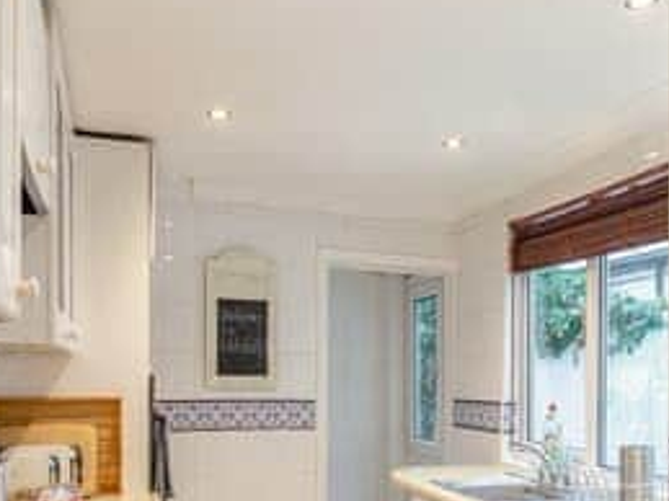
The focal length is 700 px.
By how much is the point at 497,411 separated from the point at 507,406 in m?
0.06

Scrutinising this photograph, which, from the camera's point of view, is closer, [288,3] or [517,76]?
[288,3]

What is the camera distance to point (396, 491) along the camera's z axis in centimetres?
404

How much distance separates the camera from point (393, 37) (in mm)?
1884

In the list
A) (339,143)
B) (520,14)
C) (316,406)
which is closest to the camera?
(520,14)

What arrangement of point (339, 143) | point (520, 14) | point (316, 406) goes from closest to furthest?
point (520, 14), point (339, 143), point (316, 406)

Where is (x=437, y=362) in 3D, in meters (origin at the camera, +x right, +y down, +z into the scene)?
(0.59, 0.64, 3.81)

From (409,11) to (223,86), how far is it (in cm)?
68

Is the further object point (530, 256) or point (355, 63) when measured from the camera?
point (530, 256)

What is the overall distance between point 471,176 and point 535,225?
34cm

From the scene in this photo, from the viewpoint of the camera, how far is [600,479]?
238cm

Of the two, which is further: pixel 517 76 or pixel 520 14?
pixel 517 76

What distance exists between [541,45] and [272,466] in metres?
2.09

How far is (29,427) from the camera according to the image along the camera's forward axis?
2323 millimetres

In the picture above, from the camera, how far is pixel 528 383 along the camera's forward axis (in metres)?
3.00

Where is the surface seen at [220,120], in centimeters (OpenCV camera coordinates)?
(-36, -40, 247)

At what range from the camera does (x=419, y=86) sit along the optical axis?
2.17 metres

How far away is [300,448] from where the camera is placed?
3.13m

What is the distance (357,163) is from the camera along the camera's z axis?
290 cm

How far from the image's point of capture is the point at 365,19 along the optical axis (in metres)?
1.80

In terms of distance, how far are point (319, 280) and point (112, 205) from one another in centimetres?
109

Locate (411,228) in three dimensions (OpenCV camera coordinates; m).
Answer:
(0.40, -0.08, 3.52)

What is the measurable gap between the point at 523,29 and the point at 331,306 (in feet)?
8.67
